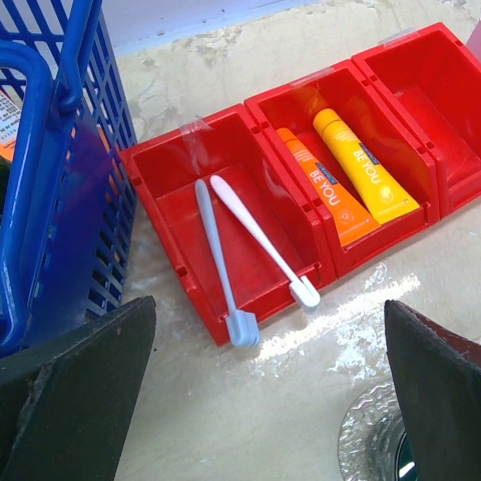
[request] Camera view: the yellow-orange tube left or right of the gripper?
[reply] right
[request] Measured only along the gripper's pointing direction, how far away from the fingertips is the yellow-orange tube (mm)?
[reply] 227
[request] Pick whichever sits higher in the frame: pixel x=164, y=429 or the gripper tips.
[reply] the gripper tips
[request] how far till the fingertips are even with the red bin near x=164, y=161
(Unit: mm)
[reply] 220
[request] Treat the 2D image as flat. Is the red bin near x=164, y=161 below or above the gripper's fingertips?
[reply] above
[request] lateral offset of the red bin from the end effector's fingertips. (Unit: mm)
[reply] 107 left
